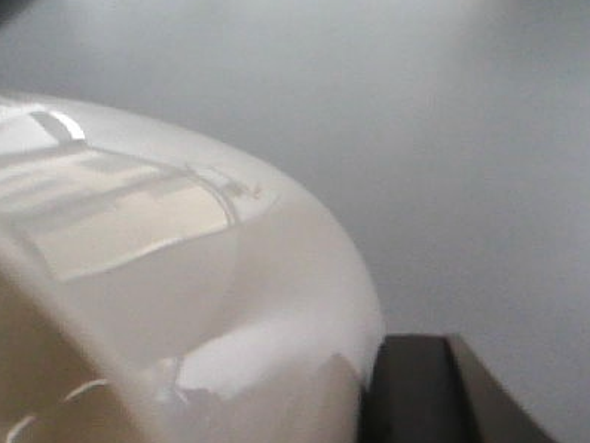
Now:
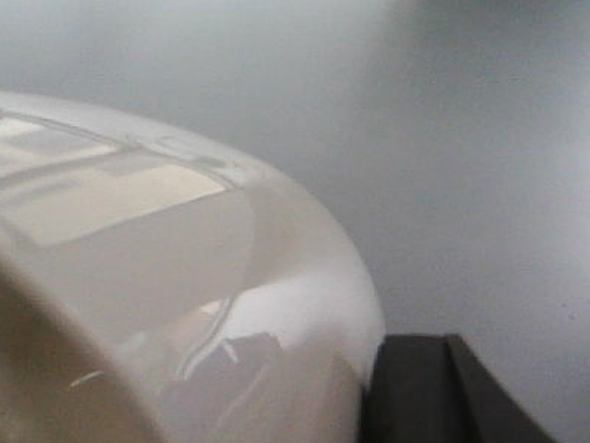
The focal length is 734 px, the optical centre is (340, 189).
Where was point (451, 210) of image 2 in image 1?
[536, 144]
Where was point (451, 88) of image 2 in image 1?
[542, 45]
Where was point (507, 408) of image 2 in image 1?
on the gripper
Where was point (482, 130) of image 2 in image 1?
[569, 81]
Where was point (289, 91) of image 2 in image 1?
[391, 39]
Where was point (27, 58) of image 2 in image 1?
[160, 0]
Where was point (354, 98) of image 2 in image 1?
[451, 48]
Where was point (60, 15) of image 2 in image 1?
out of view
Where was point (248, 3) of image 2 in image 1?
out of view
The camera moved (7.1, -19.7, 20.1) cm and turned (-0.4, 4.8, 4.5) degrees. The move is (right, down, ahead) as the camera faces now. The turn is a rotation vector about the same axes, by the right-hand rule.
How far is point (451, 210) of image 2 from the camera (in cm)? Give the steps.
In image 1: (536, 144)
Lens distortion: small
Corrected for the turn = (536, 144) rotated by (0.4, -4.8, -4.5) degrees = (467, 127)
Disparity in y = 127 - 210 = -83 px
Pixels from centre = 127 - 189 = -62 px
Depth = (focal length × move down - pixels from centre × move ahead) / disparity = (734 × (-19.7) - (-62) × 20.1) / (-83) = (-14459.8 - (-1246.2)) / (-83) = -13213.6 / (-83) = 159.2 cm
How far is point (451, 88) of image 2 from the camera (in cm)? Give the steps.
In image 1: (542, 45)
Lens distortion: small
Corrected for the turn = (542, 45) rotated by (0.4, -4.8, -4.5) degrees = (466, 30)
Disparity in y = 30 - 88 = -58 px
Pixels from centre = 30 - 189 = -159 px
Depth = (focal length × move down - pixels from centre × move ahead) / disparity = (734 × (-19.7) - (-159) × 20.1) / (-58) = (-14459.8 - (-3195.9)) / (-58) = -11263.9 / (-58) = 194.2 cm
